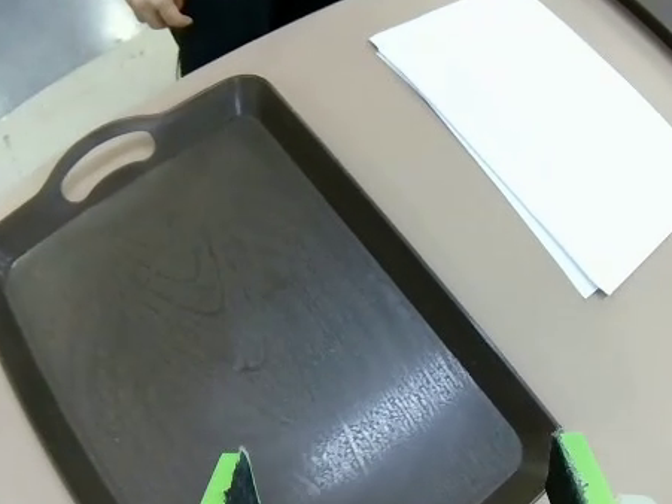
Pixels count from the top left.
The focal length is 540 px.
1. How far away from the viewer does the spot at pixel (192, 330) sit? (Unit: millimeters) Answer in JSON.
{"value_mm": 364}
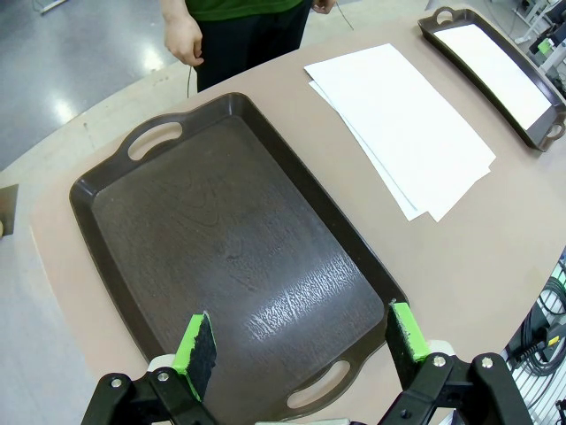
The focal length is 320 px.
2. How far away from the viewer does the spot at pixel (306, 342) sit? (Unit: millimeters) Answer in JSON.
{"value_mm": 353}
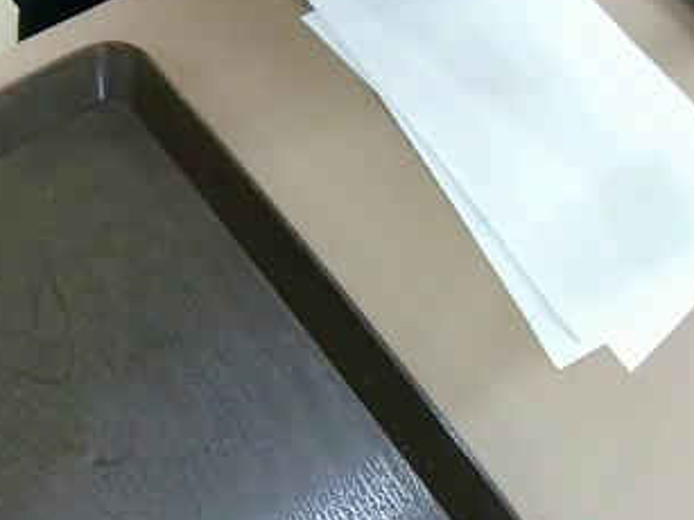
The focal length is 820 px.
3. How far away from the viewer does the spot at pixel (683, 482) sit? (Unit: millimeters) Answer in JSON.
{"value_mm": 429}
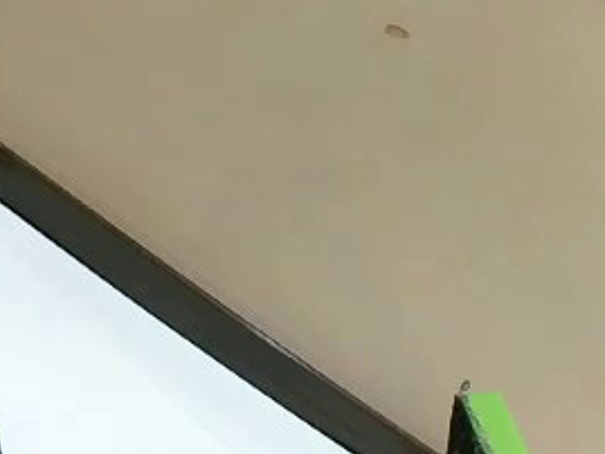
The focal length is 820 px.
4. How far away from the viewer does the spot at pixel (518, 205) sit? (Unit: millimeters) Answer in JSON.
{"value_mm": 501}
